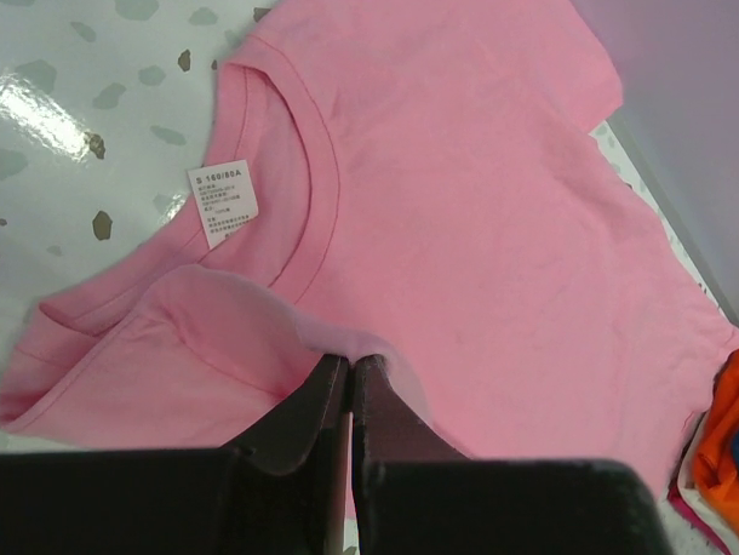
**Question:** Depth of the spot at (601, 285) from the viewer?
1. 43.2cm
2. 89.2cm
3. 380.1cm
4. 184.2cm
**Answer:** 1

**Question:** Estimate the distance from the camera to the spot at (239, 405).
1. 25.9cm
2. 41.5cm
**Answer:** 1

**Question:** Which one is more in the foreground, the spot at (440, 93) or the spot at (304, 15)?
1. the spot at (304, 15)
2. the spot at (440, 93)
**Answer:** 1

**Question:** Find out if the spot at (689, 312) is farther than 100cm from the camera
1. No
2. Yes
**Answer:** 1

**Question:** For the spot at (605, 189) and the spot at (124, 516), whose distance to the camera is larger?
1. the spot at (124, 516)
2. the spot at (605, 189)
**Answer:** 2

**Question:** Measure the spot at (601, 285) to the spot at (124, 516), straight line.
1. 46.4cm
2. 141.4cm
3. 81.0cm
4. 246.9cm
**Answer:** 1

